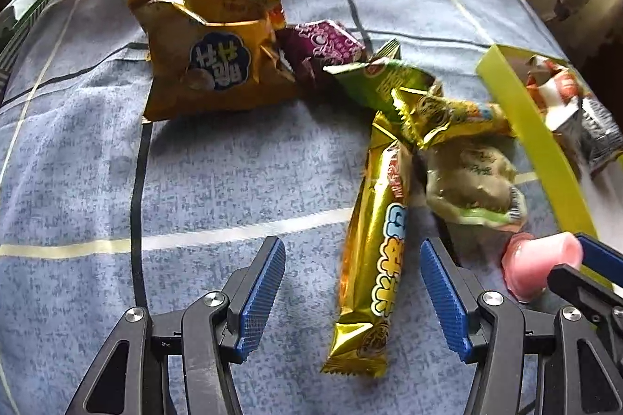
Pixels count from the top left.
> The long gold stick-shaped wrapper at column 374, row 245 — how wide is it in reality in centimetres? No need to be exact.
Around 3 centimetres, I'd say.
